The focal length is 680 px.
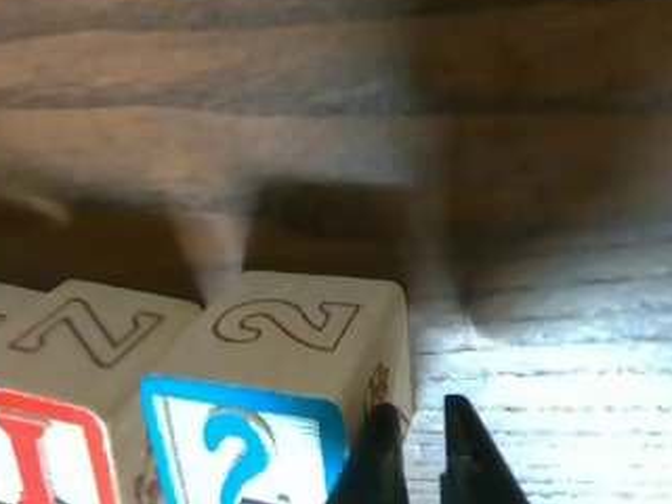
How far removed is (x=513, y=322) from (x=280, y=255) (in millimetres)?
39

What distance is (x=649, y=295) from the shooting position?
0.10 metres

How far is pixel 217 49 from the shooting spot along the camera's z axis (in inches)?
4.03

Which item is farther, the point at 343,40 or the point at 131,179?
the point at 131,179

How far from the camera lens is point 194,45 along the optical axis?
103 millimetres

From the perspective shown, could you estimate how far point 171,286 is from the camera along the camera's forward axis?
0.13m

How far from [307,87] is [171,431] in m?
0.05

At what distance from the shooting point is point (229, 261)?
0.12 m

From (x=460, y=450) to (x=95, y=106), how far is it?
0.08 m

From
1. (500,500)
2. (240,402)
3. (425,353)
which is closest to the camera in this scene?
(500,500)

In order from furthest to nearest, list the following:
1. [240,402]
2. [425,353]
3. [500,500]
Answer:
[425,353]
[240,402]
[500,500]

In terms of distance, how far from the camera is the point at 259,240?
4.52 inches

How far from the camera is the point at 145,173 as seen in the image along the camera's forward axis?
11.7 centimetres

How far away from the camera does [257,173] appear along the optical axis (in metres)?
0.11

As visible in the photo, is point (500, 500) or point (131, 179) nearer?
point (500, 500)

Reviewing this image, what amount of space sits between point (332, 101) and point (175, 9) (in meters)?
0.03

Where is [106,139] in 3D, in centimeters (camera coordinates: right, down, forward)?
(-3.8, -1.9, 11.7)

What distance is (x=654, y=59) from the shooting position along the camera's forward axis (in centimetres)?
8.2

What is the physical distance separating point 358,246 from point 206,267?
1.13 inches

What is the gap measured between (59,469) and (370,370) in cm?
5.0

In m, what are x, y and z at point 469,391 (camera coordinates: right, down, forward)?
(0.022, 0.023, 0.114)

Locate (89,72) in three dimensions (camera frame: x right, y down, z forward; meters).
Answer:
(-0.039, -0.029, 0.112)

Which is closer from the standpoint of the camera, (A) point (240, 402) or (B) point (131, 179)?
(A) point (240, 402)
